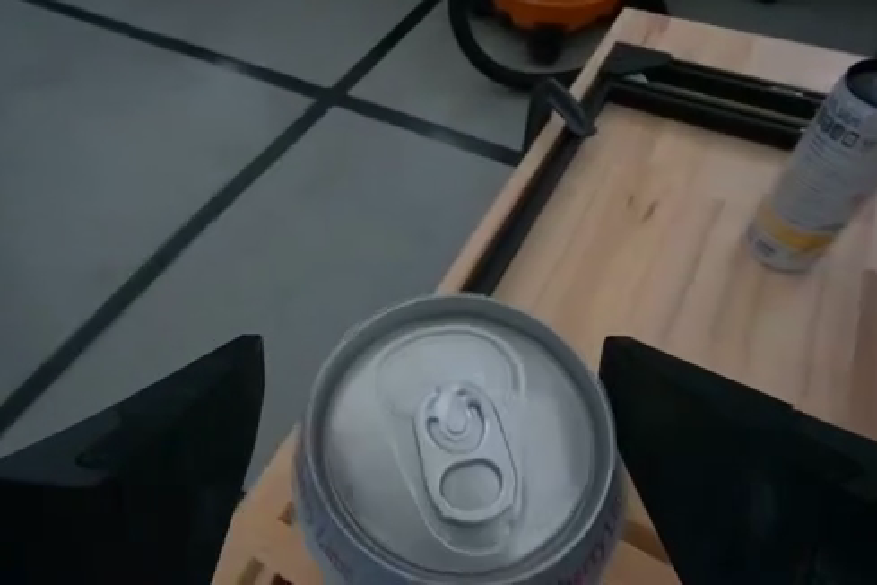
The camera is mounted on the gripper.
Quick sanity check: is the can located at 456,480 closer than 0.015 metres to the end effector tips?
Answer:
No
